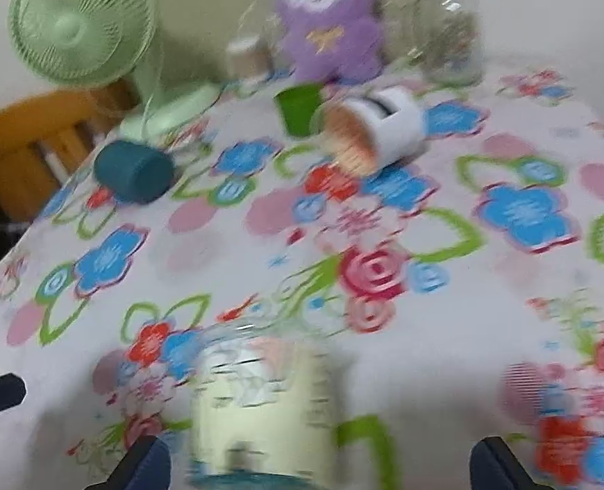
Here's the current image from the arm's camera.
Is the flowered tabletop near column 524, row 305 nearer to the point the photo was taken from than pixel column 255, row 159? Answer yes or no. Yes
